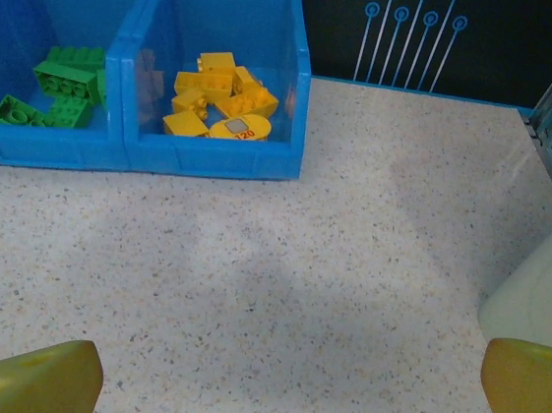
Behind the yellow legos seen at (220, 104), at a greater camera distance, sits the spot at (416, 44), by 0.085 m.
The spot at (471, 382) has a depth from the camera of 0.272 m.
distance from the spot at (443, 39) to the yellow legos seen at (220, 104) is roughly 0.303 m
